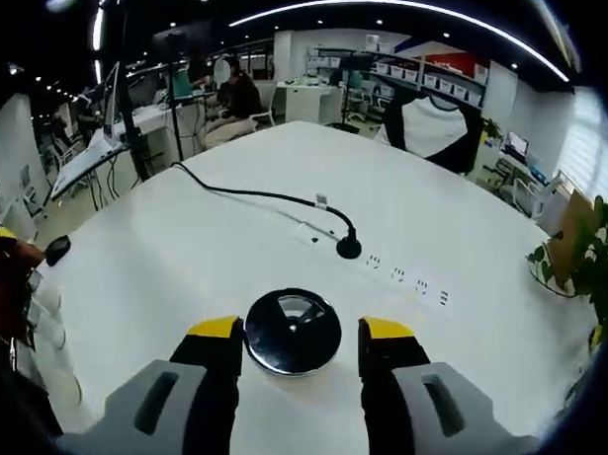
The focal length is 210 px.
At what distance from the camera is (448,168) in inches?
25.62

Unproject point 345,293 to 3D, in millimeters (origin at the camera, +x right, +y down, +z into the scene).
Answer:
(54, 86, 257)

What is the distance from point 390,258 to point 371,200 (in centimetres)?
15.5

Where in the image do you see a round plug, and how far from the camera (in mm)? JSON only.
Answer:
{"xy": [348, 249], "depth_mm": 296}

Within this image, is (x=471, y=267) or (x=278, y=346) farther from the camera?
(x=471, y=267)

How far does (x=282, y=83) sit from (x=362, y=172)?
349.3cm

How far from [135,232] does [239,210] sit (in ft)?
0.726

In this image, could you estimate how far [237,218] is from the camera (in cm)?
35.4

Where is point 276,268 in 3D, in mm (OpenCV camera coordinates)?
(-38, 57, 281)

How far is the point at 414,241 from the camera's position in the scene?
335 mm

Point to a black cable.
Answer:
(253, 193)

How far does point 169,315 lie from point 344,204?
0.353 meters

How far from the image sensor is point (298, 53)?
410.8 centimetres

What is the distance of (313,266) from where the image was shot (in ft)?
0.943

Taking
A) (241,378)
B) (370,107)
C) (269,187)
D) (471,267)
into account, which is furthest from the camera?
(370,107)

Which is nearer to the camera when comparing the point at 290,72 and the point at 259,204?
the point at 259,204

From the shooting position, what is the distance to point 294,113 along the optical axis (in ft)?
9.846

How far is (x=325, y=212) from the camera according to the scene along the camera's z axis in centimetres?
37.8

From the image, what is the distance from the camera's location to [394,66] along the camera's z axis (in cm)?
316.3
